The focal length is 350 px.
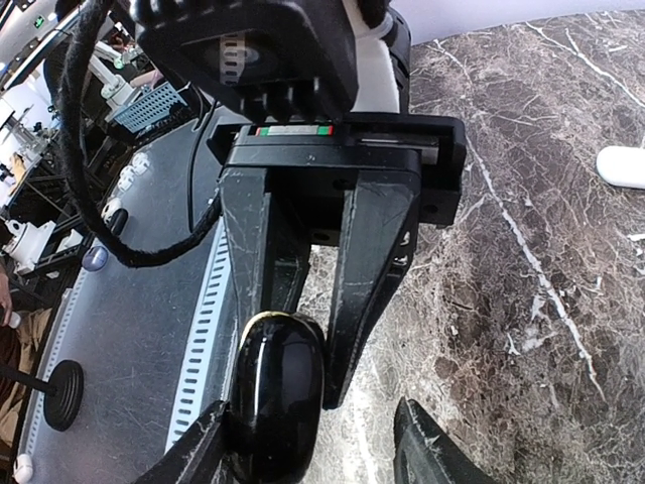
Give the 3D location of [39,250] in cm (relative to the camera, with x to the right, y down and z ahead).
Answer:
(-71.2, 2.0, 70.8)

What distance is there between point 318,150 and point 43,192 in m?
3.32

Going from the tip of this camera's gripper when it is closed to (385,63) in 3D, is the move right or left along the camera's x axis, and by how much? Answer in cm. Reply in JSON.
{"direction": "right", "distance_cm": 2.2}

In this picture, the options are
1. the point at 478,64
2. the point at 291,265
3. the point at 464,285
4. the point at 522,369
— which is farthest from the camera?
the point at 478,64

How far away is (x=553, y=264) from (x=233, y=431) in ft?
0.83

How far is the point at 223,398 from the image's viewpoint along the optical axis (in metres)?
0.28

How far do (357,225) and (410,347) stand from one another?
173 millimetres

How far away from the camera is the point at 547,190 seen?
25.5 cm

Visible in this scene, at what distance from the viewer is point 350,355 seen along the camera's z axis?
104mm

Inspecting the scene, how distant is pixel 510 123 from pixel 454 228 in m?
0.15

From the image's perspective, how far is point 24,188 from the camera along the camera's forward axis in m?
2.22

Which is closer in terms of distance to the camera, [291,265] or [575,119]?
[291,265]

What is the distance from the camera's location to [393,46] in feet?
0.49

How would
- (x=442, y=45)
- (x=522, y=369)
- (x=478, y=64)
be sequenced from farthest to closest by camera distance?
1. (x=442, y=45)
2. (x=478, y=64)
3. (x=522, y=369)

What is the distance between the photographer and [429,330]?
244 millimetres

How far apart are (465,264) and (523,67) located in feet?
0.99

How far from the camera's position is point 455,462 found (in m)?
0.06

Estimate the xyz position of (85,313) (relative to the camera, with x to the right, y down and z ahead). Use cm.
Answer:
(-37.6, 11.6, 47.8)

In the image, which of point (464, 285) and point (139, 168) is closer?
point (464, 285)

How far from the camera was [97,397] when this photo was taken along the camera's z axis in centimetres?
35.8

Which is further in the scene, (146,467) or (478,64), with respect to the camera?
(478,64)

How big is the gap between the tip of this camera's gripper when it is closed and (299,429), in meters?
0.009

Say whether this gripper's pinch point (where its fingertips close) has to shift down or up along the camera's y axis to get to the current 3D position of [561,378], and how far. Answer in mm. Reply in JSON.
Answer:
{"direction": "down", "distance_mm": 39}

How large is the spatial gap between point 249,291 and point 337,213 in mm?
49

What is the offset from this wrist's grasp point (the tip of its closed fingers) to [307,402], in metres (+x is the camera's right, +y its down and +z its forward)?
(-0.002, -0.008, -0.006)

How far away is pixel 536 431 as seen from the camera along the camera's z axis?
169 millimetres

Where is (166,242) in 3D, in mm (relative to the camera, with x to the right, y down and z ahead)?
(-209, -1, 465)
